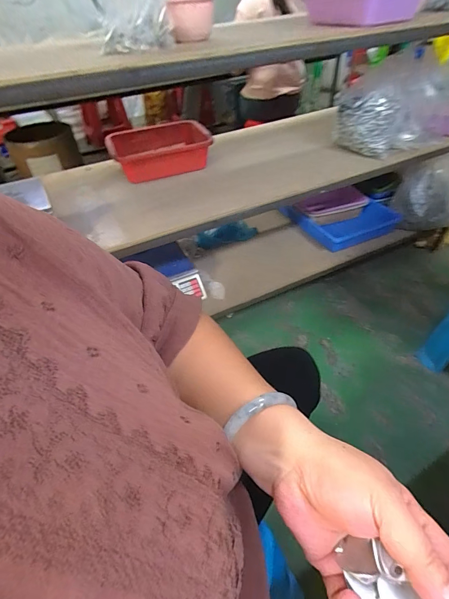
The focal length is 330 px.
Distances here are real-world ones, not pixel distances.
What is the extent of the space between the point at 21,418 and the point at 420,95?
4.633 ft

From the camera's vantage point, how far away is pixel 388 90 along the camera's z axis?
3.552ft

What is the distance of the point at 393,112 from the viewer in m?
1.097

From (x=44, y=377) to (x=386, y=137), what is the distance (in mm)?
1279

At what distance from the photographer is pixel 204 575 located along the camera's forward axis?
6.17 inches

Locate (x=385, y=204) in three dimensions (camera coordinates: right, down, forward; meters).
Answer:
(0.712, -0.422, 1.472)

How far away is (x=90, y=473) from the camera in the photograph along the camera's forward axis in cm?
14.0

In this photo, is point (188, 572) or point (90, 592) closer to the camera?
point (90, 592)

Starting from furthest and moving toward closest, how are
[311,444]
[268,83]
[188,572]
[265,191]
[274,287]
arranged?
[268,83]
[274,287]
[265,191]
[311,444]
[188,572]

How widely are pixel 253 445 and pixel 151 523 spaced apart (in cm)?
9.9

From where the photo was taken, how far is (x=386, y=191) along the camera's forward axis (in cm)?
144.9

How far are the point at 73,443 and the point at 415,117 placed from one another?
4.659ft

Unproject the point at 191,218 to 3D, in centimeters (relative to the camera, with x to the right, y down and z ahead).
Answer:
(-9.6, -23.5, 96.6)

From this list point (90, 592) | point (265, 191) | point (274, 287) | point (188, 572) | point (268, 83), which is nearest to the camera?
point (90, 592)

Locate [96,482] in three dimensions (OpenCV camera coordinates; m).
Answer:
(-0.054, 0.077, 0.139)

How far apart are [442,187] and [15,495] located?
1.649 metres

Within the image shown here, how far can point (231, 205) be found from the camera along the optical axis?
95.1cm

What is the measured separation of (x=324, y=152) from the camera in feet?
3.872

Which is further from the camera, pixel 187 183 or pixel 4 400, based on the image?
pixel 187 183

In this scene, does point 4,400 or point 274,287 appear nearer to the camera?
point 4,400

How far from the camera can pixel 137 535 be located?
141 mm

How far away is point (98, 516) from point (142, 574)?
0.101ft

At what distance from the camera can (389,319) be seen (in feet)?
4.479
